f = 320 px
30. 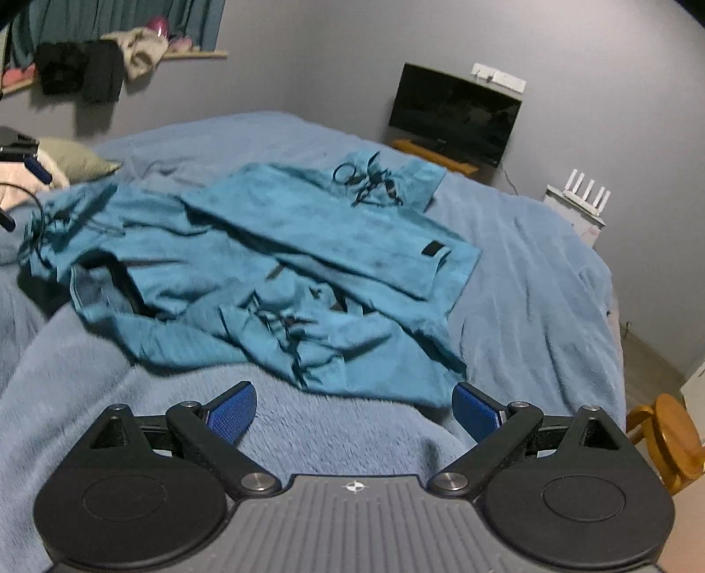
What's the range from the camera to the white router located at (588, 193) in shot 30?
The photo places the white router located at (588, 193) in shot 30 at a depth of 1.69 m.

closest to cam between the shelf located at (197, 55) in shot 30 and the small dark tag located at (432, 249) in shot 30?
Of the small dark tag located at (432, 249) in shot 30 and the shelf located at (197, 55) in shot 30, the one nearer the lens is the small dark tag.

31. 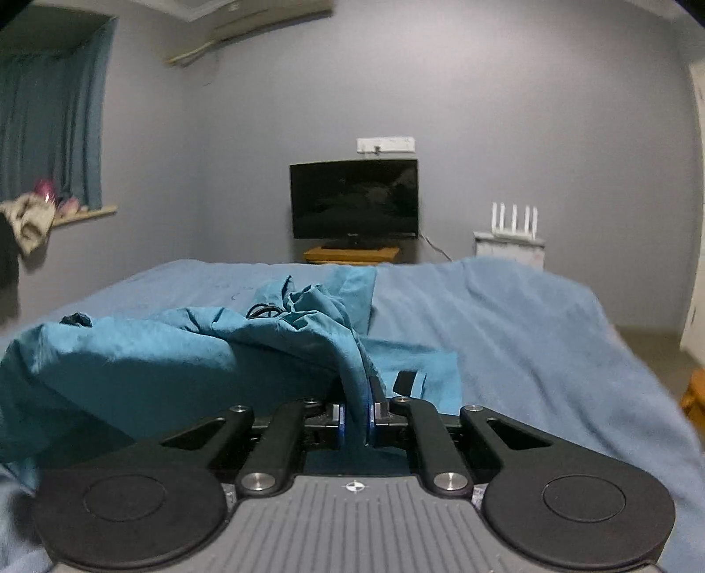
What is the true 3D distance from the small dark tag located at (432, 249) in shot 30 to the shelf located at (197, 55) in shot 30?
In the real scene, the small dark tag located at (432, 249) in shot 30 and the shelf located at (197, 55) in shot 30 are separated by 2.19 m, point to point.

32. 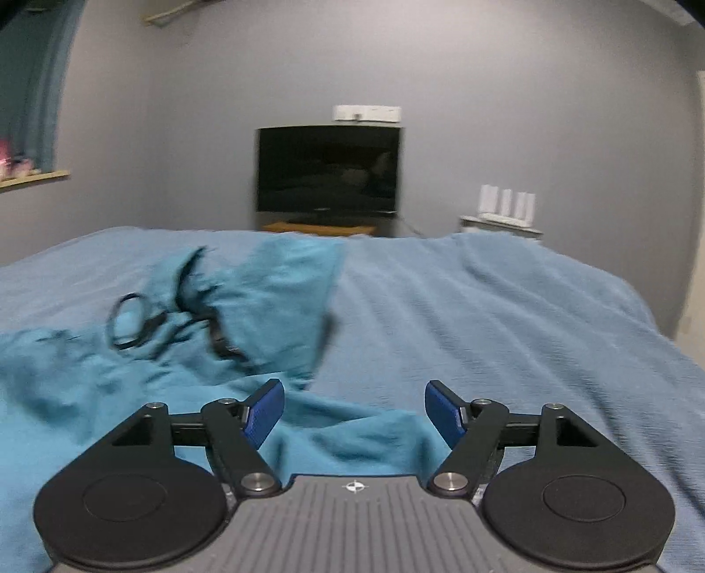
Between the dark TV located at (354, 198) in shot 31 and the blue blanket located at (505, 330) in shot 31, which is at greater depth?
Of the dark TV located at (354, 198) in shot 31 and the blue blanket located at (505, 330) in shot 31, the one farther from the camera is the dark TV.

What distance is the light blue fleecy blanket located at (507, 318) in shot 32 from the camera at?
The distance from the camera to the light blue fleecy blanket located at (507, 318) in shot 32 is 0.51 m.

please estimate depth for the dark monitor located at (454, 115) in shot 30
The photo places the dark monitor located at (454, 115) in shot 30 at a depth of 1.81 m.

